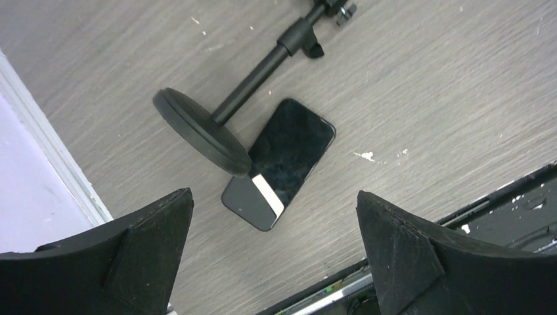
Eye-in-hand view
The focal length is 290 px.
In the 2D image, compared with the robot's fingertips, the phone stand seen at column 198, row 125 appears higher.
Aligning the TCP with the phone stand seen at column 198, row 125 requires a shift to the left.
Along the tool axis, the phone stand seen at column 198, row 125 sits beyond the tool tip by 3 in.
